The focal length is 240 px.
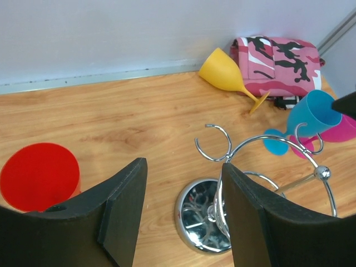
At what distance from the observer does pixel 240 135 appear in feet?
1.92

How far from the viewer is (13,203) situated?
0.861ft

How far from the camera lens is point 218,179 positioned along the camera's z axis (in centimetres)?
49.7

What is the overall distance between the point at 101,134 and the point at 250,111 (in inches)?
14.46

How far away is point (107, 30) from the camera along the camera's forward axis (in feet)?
1.55

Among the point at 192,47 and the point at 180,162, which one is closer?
the point at 180,162

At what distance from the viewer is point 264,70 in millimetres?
622

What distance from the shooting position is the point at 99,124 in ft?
1.65

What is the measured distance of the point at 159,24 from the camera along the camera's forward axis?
50.4 cm

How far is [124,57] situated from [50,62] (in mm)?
154

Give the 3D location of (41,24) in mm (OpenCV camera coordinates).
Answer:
(-234, -187, 416)

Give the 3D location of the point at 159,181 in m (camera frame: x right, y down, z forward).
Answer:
(-0.036, 0.095, 0.482)

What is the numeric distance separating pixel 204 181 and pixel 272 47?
0.41 metres

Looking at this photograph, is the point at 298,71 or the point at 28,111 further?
the point at 298,71

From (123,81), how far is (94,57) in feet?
0.26

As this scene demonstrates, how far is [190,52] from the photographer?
621 mm

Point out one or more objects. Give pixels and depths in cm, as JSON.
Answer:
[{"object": "pink camouflage pouch", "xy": [278, 61], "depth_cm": 62.7}]

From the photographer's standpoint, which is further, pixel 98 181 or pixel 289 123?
pixel 289 123
